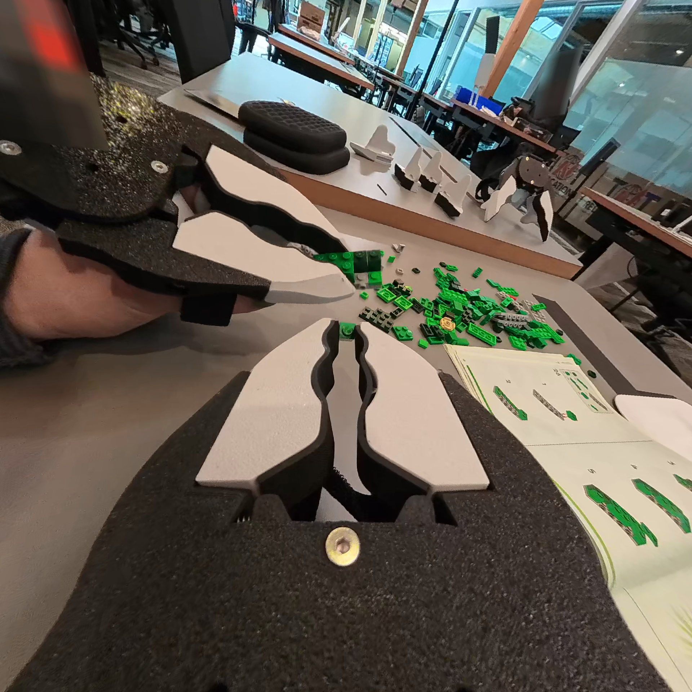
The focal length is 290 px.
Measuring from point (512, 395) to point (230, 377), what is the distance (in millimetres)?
239

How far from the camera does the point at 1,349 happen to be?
132 millimetres

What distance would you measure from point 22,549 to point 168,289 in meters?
0.110

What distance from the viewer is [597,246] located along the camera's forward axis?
1868 mm

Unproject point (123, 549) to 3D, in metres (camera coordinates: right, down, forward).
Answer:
(-0.040, 0.036, 0.052)

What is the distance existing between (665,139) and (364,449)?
5309mm

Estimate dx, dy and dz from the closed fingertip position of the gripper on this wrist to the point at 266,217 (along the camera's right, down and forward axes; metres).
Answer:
(-0.042, -0.058, 0.011)

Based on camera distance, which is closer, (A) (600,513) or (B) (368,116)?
(A) (600,513)

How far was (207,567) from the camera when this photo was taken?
1.83 inches

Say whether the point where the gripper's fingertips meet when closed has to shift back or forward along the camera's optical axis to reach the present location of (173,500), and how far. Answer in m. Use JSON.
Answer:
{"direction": "back", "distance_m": 0.084}

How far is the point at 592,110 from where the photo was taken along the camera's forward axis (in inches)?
159.19

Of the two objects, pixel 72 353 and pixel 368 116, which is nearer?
pixel 72 353

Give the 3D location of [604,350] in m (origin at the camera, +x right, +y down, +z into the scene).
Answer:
(0.355, 0.006, 0.399)

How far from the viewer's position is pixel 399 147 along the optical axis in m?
0.783

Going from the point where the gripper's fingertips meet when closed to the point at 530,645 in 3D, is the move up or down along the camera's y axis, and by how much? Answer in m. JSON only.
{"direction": "down", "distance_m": 0.051}

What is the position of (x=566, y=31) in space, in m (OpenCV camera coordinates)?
(3.396, -4.839, 4.473)

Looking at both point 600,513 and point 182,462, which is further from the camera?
point 600,513

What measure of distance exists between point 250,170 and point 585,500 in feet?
0.895

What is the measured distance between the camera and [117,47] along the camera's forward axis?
3175mm

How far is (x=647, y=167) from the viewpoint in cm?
338.2

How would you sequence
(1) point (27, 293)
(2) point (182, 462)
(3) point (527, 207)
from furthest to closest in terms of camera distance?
(3) point (527, 207)
(1) point (27, 293)
(2) point (182, 462)

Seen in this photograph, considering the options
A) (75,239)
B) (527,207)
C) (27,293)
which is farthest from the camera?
(527,207)

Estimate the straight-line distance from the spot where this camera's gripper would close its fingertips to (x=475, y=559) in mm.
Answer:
108

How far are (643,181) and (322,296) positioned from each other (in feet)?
16.822

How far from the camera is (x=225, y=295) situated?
136mm

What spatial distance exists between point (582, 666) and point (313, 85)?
1396 millimetres

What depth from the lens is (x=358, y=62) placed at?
15.853ft
